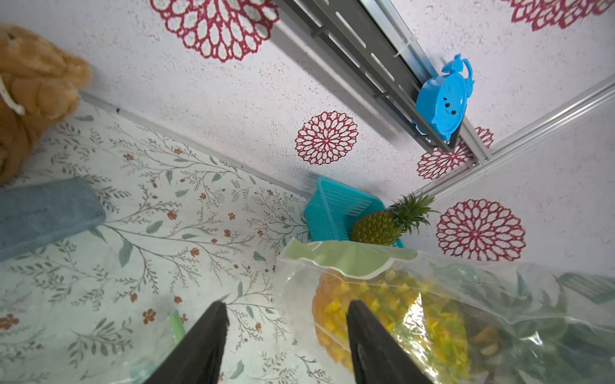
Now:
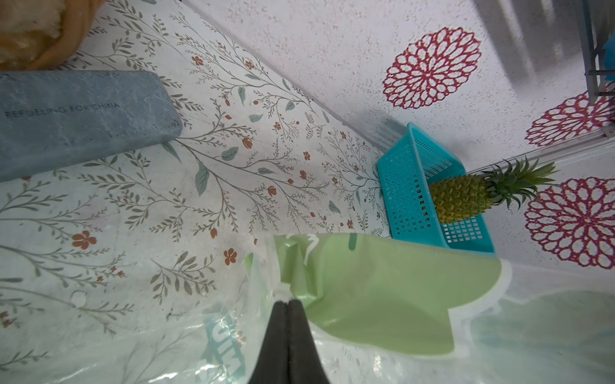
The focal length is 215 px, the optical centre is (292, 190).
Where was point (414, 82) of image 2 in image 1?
[318, 146]
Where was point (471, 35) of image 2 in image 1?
[344, 114]
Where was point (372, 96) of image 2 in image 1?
[291, 158]
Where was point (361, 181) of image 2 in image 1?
[288, 229]
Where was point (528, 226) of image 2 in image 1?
[440, 245]
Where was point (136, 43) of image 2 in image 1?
[73, 154]
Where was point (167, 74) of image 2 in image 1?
[99, 173]
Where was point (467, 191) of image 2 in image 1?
[380, 224]
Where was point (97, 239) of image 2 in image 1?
[20, 319]
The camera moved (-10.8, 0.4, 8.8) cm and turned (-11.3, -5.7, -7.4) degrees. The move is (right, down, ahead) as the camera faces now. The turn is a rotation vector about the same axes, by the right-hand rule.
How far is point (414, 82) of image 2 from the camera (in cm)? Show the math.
Match in image 1: (318, 146)
Lens distortion: small
With the camera's turn undone = (318, 146) rotated by (11.3, 5.7, 7.4) degrees = (351, 104)
Shift in x = 351 - 414 = -63 px
Pixels from centre = 351 - 292 = 59 px
Depth = (focal length · move right - pixels from centre · move ahead) / shift = (215 · (-10.8) - 59 · 8.8) / (-63) = (-2322 - 519.2) / (-63) = -2841.2 / (-63) = 45.1 cm
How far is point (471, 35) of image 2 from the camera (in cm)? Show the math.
Match in image 1: (344, 114)
Lens distortion: small, but non-square pixels can throw off triangulation
Depth by eye ≈ 36.7 cm
